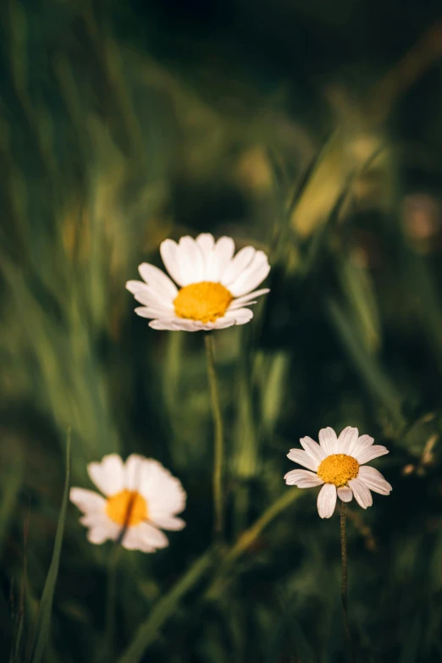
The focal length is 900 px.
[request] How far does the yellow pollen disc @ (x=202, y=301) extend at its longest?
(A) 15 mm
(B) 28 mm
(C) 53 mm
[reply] A
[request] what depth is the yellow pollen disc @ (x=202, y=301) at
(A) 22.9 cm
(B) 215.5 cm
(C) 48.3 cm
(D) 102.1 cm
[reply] A
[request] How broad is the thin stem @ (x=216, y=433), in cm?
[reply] 0.2 cm
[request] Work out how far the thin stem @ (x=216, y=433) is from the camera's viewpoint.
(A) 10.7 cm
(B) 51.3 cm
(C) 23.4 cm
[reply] C
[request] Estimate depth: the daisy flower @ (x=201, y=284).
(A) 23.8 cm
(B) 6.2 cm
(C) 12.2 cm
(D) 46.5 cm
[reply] A
